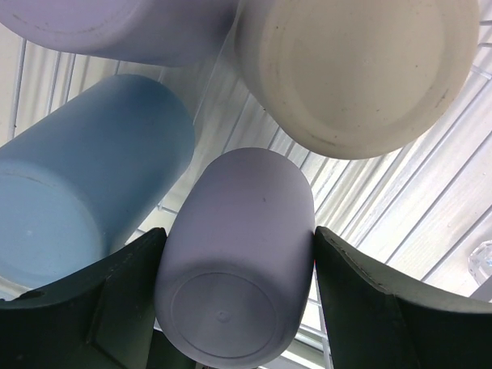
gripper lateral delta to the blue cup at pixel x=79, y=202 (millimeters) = left 58
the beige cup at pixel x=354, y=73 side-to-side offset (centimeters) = right 3
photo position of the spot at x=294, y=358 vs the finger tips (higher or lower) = lower
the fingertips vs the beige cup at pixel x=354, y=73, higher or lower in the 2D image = lower
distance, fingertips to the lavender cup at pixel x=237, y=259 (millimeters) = 49
